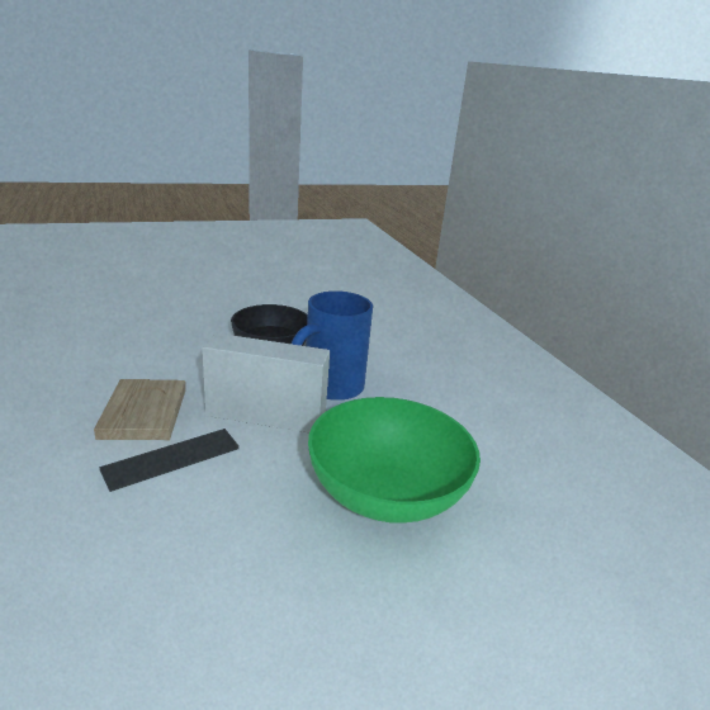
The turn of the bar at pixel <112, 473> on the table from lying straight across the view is 36 degrees.
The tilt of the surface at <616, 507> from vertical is 90 degrees.
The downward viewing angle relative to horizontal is 28 degrees.
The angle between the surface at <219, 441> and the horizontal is 0 degrees.
